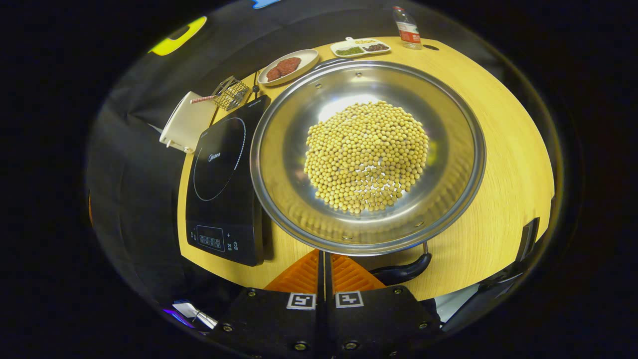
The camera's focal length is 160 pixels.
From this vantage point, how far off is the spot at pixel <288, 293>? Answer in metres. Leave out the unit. 0.065
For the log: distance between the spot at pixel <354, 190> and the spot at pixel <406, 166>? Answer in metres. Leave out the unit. 0.068
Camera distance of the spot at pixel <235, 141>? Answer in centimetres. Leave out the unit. 25.9
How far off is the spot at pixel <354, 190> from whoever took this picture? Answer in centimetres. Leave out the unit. 18.0
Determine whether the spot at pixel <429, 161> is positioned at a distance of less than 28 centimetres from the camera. Yep
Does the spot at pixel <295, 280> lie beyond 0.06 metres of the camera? Yep
